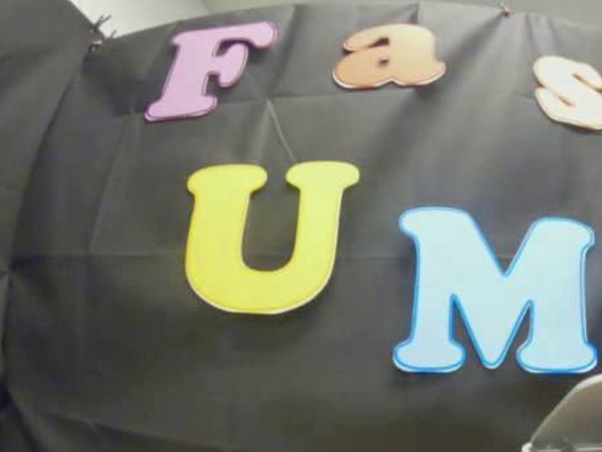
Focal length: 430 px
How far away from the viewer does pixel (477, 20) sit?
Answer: Roughly 982 mm
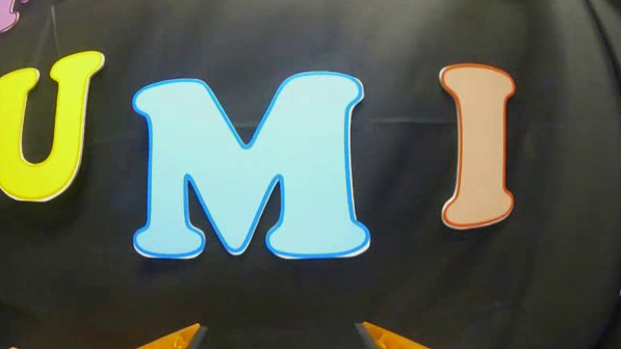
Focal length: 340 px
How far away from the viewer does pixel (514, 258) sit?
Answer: Roughly 500 mm
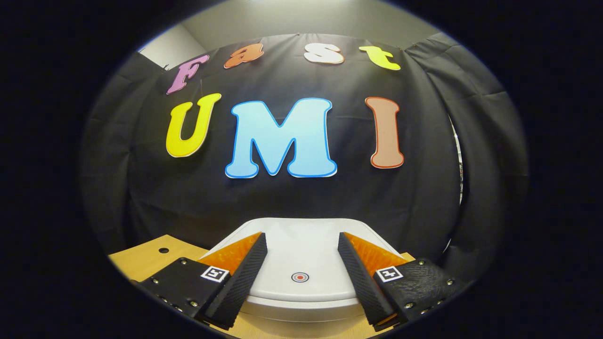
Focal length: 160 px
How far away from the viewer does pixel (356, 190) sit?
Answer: Roughly 460 mm
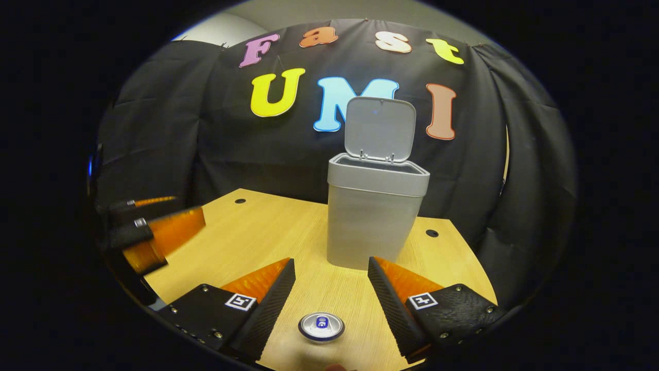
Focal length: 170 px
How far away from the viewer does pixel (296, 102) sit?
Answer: Roughly 621 mm
